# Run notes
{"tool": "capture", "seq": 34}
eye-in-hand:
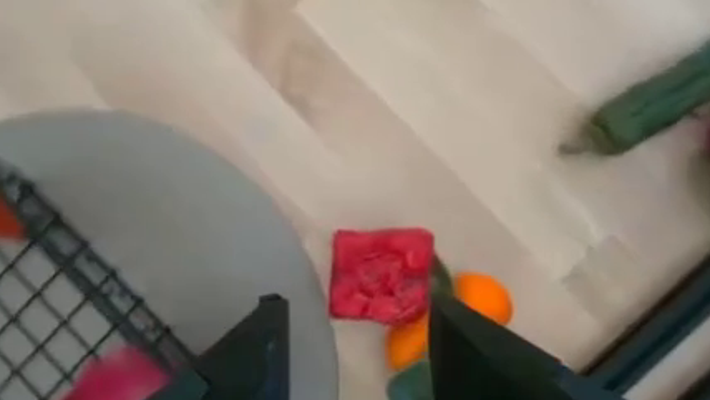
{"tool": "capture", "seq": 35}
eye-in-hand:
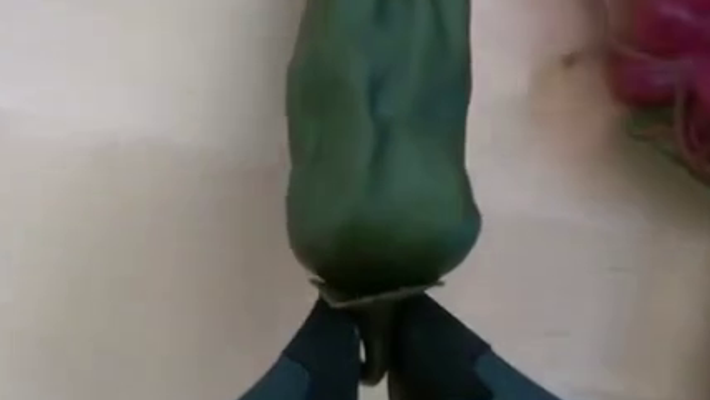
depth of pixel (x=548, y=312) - 158 mm
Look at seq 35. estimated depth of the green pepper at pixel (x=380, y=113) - 92 mm
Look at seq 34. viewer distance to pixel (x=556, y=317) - 366 mm
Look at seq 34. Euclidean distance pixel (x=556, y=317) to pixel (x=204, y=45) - 307 mm
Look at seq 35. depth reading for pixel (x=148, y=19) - 132 mm
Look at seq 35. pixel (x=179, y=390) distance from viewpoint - 133 mm
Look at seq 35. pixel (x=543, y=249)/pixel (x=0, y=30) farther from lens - pixel (x=543, y=249)
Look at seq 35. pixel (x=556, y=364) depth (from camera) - 159 mm
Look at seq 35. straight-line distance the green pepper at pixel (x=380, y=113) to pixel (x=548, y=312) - 96 mm
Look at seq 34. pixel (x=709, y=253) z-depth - 370 mm
